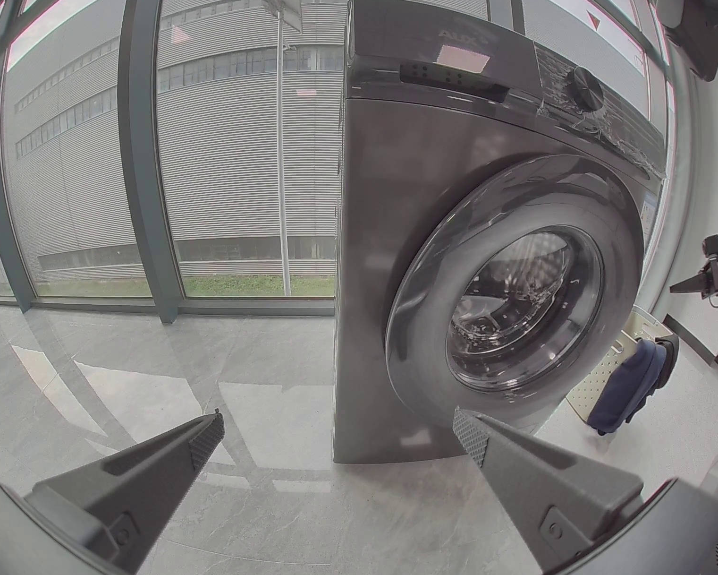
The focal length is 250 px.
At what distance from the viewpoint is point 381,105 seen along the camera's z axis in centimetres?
20.8

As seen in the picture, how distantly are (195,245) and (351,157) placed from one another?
1053mm

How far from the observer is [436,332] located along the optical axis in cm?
31.3

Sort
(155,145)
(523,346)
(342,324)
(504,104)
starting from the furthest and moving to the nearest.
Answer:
(155,145) > (523,346) > (342,324) > (504,104)

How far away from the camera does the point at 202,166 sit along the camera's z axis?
2.725 ft

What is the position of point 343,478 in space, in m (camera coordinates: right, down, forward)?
(-0.027, 0.468, 0.508)

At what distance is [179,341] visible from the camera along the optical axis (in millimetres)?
874

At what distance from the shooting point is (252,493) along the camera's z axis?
0.436 metres

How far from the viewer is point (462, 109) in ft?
0.700

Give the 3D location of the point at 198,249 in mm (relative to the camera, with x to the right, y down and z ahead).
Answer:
(-735, -180, 990)

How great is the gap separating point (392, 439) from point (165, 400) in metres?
0.716

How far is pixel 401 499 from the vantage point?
18.38 inches

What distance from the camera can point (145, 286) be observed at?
0.999 m

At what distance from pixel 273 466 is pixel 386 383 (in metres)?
0.409

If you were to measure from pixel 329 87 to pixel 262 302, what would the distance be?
3.165 feet

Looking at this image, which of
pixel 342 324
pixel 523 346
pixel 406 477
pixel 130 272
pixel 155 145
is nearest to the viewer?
pixel 342 324

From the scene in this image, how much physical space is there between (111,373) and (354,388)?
990 mm

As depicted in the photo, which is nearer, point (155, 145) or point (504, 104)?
point (504, 104)

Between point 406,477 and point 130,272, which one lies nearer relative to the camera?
point 406,477

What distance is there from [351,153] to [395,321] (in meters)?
0.192

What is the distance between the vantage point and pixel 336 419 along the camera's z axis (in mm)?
433

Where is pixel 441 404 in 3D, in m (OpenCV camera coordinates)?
(0.145, 0.199, 0.391)

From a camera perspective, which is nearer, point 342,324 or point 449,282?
point 449,282
